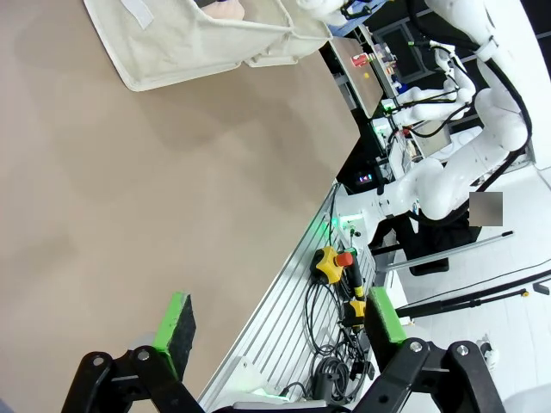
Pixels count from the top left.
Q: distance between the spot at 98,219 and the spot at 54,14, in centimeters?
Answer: 26.1 cm
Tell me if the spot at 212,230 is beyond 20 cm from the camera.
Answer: yes
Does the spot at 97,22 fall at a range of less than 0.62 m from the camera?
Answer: yes
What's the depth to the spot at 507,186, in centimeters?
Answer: 314.1 cm
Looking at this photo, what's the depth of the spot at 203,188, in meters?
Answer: 0.394 m
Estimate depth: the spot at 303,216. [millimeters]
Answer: 585 mm
